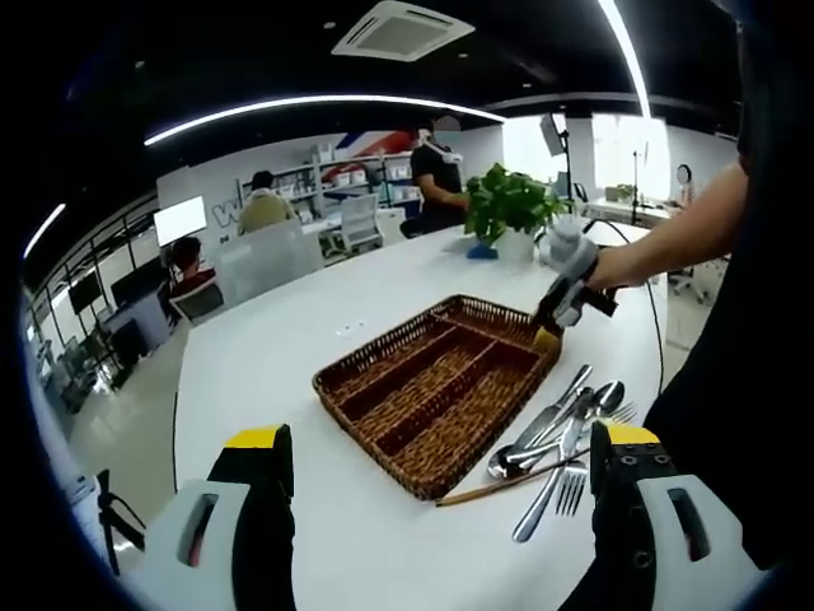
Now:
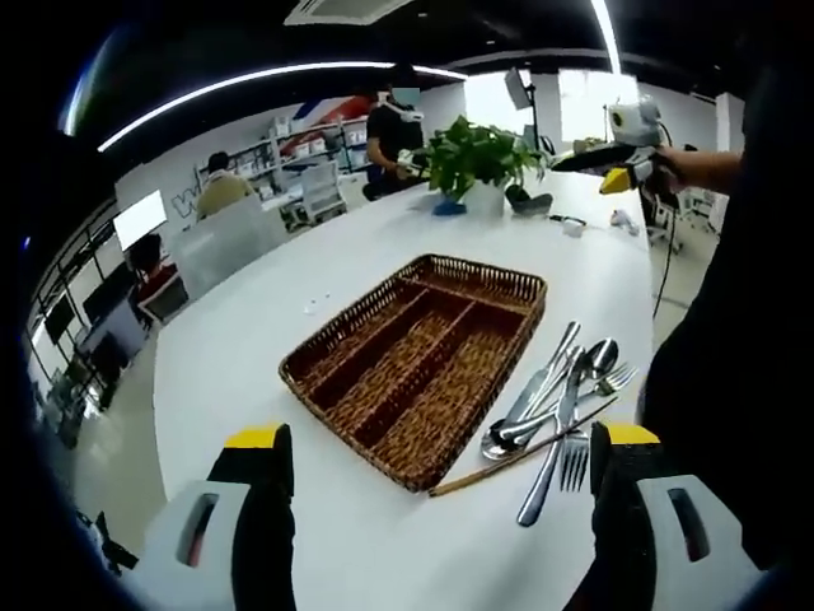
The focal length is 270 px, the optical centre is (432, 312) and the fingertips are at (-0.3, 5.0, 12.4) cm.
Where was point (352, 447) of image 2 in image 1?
[372, 455]
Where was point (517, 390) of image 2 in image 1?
[526, 421]
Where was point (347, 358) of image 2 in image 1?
[376, 379]
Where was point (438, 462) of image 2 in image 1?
[447, 473]
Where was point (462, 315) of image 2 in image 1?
[484, 351]
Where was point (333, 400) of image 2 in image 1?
[360, 414]
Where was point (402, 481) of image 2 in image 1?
[413, 488]
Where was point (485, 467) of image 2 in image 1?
[489, 485]
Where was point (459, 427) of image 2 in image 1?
[470, 445]
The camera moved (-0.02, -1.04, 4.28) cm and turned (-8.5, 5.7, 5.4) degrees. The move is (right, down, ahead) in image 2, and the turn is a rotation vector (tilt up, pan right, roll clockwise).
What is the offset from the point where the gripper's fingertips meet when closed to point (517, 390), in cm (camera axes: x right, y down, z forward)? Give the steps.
Same point in image 1: (526, 421)
Lens distortion: too large to triangulate
Estimated depth ≈ 30.9 cm
Right of the camera ≈ 10.3 cm
Down from the camera ≈ 9.5 cm
From the fingertips = (right, down, depth) − fingertips = (10.3, 9.5, 30.9) − (-0.3, 5.0, 12.4) = (10.6, 4.5, 18.5) cm
Would closing now pinch that exact spot? no
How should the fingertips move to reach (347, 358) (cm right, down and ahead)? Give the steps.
Same point in image 1: (376, 379)
Lens distortion: small
Without the rotation = (376, 379) rotated by (8.5, -5.7, -5.4) degrees = (354, 345)
Shift in y = 345 − 358 = -13 px
Pixels from centre = 345 − 312 = 33 px
Depth = (focal length × move down − pixels from centre × move ahead) / shift = (270 × (-1.04) − 33 × 4.28) / (-13) = (-280.8 − 141.24) / (-13) = -422.04 / (-13) = 32.5 cm
Right of the camera ≈ -10.8 cm
Down from the camera ≈ 5.7 cm
From the fingertips = (right, down, depth) − fingertips = (-10.8, 5.7, 32.5) − (-0.3, 5.0, 12.4) = (-10.5, 0.7, 20.1) cm
Would closing now pinch that exact spot? no
